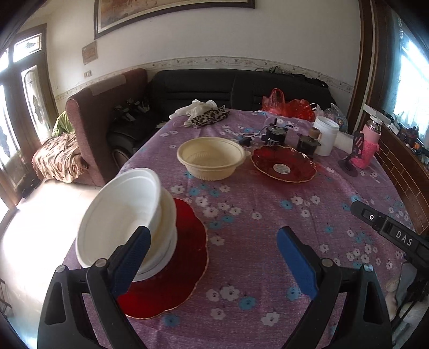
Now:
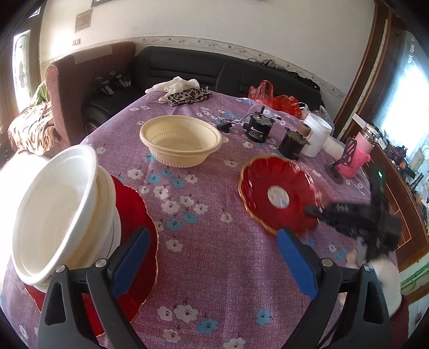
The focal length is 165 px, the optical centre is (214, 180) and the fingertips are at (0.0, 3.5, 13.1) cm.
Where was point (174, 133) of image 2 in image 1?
[205, 153]
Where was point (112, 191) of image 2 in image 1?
[172, 203]
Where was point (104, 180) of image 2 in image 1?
[164, 194]
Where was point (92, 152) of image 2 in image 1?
[152, 173]
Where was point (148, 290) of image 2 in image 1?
[199, 277]
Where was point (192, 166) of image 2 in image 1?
[224, 178]
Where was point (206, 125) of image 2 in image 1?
[230, 142]
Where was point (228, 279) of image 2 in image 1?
[262, 263]
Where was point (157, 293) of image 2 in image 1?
[206, 279]
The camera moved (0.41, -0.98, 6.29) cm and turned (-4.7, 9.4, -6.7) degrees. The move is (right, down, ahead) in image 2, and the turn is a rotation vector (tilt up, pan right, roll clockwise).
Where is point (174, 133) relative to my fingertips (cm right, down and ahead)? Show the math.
Same point in image 1: (205, 153)
Lens distortion: small
Without the rotation = (205, 153) rotated by (4.7, -9.4, 6.7) degrees = (181, 136)
Shift in x = 181 − 174 = 7 px, too small to triangulate
Estimated depth ≈ 33.3 cm
Right of the camera ≈ -8.4 cm
Down from the camera ≈ -9.9 cm
From the fingertips = (right, down, depth) − fingertips = (-8.4, -9.9, 33.3) − (0.0, 3.5, 13.1) = (-8.4, -13.4, 20.2) cm
Would the fingertips close on that exact spot? no
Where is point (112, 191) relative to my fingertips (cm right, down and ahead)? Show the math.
Same point in image 1: (172, 203)
Lens distortion: too large to triangulate
Estimated depth ≈ 12.4 cm
Right of the camera ≈ -8.9 cm
Down from the camera ≈ 0.9 cm
From the fingertips = (right, down, depth) − fingertips = (-8.9, 0.9, 12.4) − (0.0, 3.5, 13.1) = (-8.9, -2.6, -0.7) cm
Would the fingertips close on that exact spot? no
